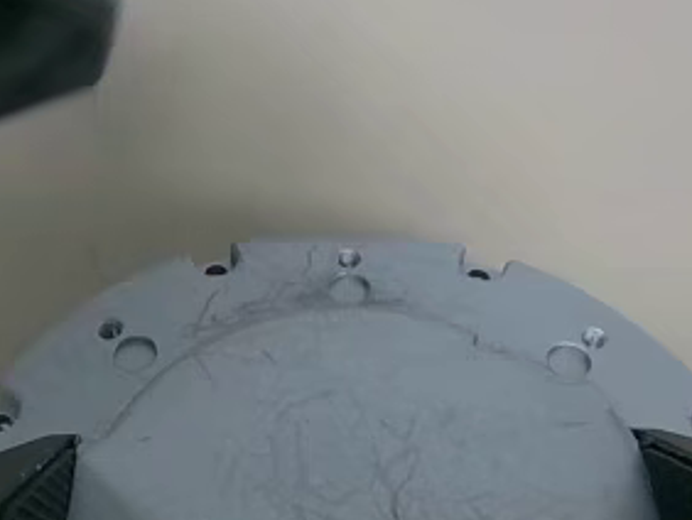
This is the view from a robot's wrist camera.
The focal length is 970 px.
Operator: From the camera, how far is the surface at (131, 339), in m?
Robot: 0.106 metres
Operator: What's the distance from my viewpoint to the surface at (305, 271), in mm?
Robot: 113 millimetres
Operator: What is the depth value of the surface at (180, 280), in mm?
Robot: 112 millimetres
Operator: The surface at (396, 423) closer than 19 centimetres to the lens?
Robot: yes
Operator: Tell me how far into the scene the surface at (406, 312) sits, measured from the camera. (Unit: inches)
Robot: 4.2 inches
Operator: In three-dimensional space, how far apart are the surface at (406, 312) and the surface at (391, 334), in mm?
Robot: 4 millimetres
